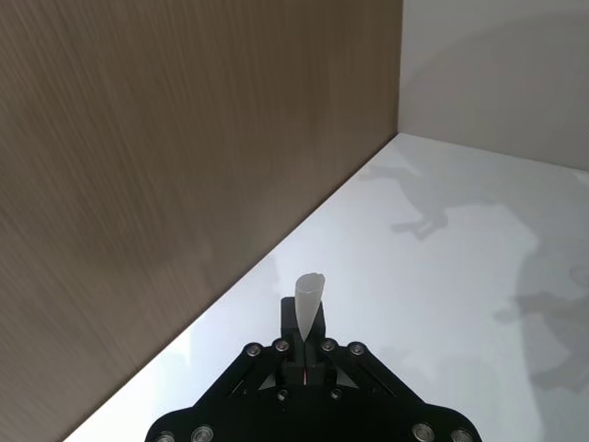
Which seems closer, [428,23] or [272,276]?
[272,276]

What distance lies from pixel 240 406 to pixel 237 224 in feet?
1.354

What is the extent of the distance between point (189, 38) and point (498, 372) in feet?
1.539

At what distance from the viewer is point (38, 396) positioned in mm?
375

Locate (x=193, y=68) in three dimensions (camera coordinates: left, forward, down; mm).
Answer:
(103, 399, -155)

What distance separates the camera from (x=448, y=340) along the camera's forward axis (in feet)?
1.489

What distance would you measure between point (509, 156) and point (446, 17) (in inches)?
10.67

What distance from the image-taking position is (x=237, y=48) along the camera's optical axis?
0.436 metres

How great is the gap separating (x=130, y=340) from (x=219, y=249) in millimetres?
153

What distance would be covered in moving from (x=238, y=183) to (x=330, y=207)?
21.3 centimetres

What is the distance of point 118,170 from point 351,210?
1.284ft

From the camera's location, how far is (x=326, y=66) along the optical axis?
575 millimetres

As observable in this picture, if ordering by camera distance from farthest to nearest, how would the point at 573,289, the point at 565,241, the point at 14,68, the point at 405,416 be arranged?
the point at 565,241, the point at 573,289, the point at 14,68, the point at 405,416

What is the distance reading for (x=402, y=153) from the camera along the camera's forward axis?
783mm

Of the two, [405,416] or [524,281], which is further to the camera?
[524,281]

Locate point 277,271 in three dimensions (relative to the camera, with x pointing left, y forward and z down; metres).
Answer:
(0.024, 0.571, 0.072)

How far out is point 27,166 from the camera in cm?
30.5

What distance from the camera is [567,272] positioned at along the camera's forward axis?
510 millimetres

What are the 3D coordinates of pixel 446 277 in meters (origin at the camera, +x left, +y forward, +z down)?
(-0.202, 0.528, 0.075)

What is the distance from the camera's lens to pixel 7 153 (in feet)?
0.957

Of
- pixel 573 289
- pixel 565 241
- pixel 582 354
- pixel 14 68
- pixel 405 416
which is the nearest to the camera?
pixel 405 416

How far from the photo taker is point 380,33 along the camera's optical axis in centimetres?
66.2

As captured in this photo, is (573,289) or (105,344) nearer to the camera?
(105,344)
